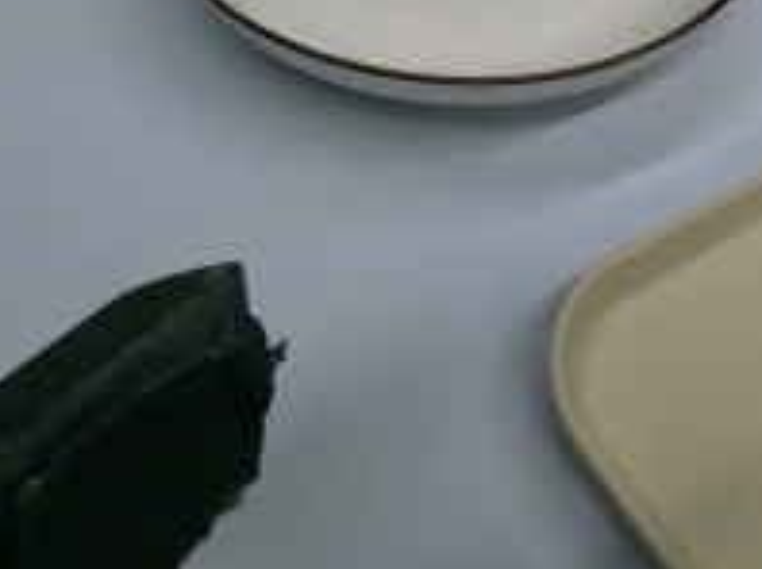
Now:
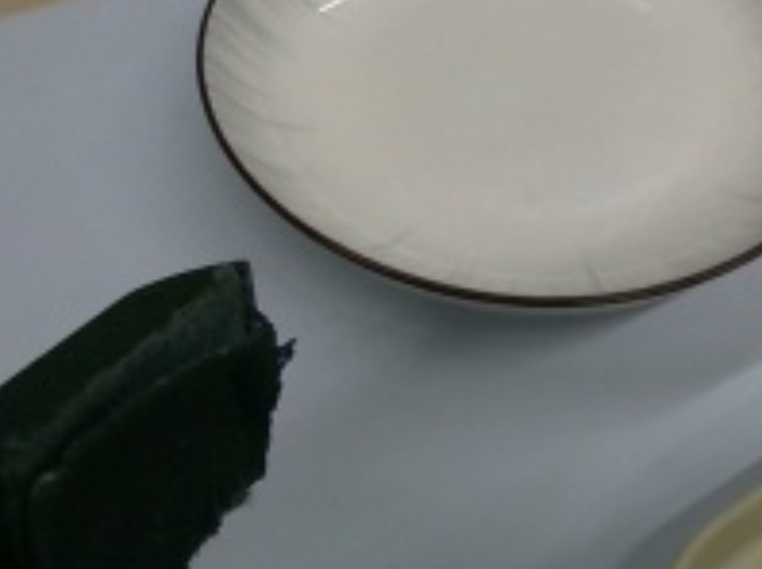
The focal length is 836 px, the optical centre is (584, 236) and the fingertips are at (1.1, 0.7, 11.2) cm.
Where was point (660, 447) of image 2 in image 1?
[569, 222]
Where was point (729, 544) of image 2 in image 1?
[622, 285]
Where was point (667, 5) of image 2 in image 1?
out of view
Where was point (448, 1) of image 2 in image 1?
out of view
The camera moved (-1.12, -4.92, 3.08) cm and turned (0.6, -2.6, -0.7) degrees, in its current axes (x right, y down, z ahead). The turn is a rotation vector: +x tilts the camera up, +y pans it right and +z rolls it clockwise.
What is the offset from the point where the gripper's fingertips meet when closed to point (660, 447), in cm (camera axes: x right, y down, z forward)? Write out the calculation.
Match in image 1: (569, 222)
Lens distortion: small
Corrected for the turn = (569, 222) rotated by (-0.6, 2.6, 0.7) degrees = (607, 231)
Shift in y = 231 - 447 = -216 px
Pixels from centre = 231 - 236 = -5 px
Depth = (focal length * move down - pixels from centre * move ahead) / shift = (836 * (-4.92) - (-5) * 3.08) / (-216) = (-4113.12 - (-15.4)) / (-216) = -4097.72 / (-216) = 19.0 cm
Right of the camera = (x - centre x) * depth / focal length = (660 - 584) * 19.0 / 836 = 1.7 cm
Down from the camera = (y - centre y) * depth / focal length = (447 - 236) * 19.0 / 836 = 4.8 cm
From the fingertips = (right, down, depth) - fingertips = (1.7, 4.8, 19.0) - (1.1, 0.7, 11.2) = (0.6, 4.1, 7.8) cm
Between the fingers? no
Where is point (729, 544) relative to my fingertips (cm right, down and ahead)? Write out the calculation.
Match in image 1: (622, 285)
Lens distortion: small
Corrected for the turn = (622, 285) rotated by (-0.6, 2.6, 0.7) degrees = (659, 295)
Shift in y = 295 - 544 = -249 px
Pixels from centre = 295 - 236 = 59 px
Depth = (focal length * move down - pixels from centre * move ahead) / shift = (836 * (-4.92) - 59 * 3.08) / (-249) = (-4113.12 - 181.72) / (-249) = -4294.84 / (-249) = 17.2 cm
Right of the camera = (x - centre x) * depth / focal length = (729 - 584) * 17.2 / 836 = 3.0 cm
Down from the camera = (y - centre y) * depth / focal length = (544 - 236) * 17.2 / 836 = 6.3 cm
From the fingertips = (right, down, depth) - fingertips = (3.0, 6.3, 17.2) - (1.1, 0.7, 11.2) = (1.9, 5.6, 6.0) cm
Between the fingers? no
